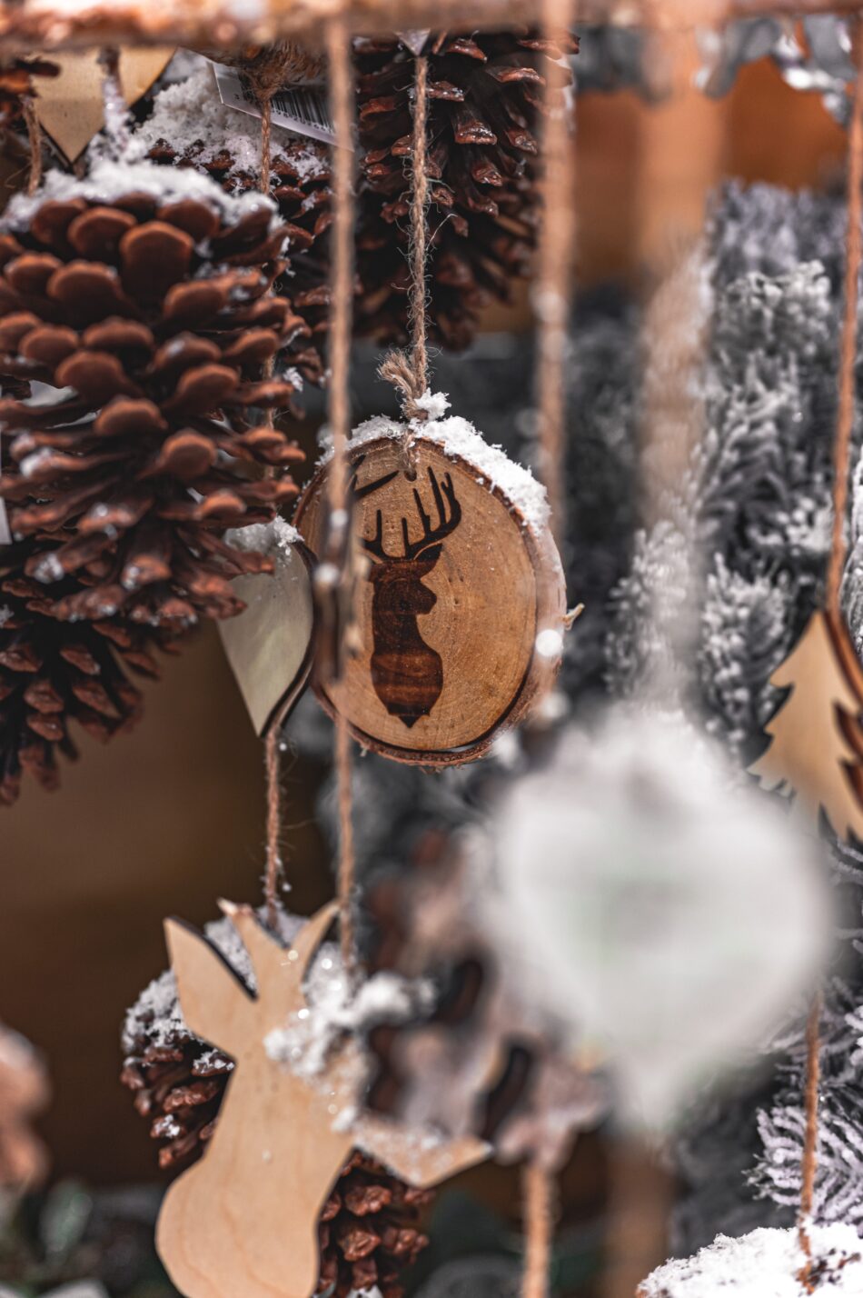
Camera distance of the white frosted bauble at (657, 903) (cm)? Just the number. 27.3
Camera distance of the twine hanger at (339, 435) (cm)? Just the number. 29.7
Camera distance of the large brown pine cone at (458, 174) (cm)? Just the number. 41.2
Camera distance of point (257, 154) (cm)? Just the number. 39.4
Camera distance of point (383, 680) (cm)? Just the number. 40.2
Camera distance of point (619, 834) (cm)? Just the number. 27.4
